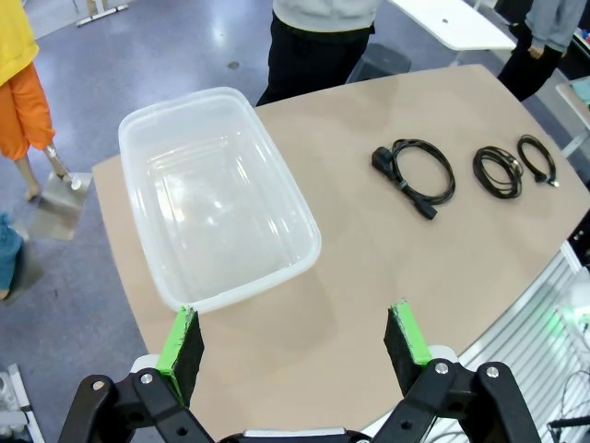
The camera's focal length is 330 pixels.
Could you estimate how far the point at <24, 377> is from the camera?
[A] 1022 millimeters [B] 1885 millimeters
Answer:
A
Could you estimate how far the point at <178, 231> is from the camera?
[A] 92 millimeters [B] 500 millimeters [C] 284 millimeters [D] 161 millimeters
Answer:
B
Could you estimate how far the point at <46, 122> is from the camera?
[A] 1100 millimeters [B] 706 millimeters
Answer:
A
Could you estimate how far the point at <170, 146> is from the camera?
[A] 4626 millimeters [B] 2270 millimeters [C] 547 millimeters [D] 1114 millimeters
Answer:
C
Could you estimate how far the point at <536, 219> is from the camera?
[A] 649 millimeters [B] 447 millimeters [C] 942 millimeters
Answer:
A
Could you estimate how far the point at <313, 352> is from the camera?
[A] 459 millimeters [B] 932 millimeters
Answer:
A
